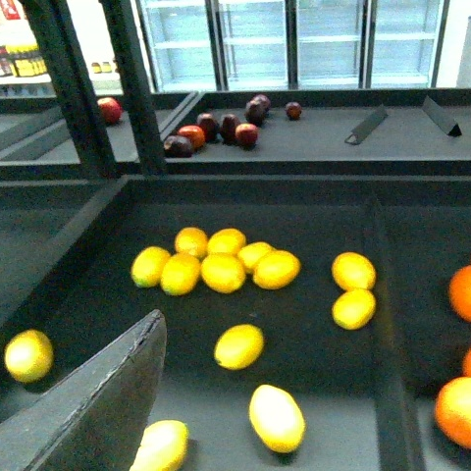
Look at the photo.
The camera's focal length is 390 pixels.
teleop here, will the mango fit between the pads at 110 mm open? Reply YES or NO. YES.
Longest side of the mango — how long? My estimate is 84 mm.
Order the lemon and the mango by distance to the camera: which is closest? It's the mango.
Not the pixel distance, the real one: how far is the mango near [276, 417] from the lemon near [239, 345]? Just about 134 mm.
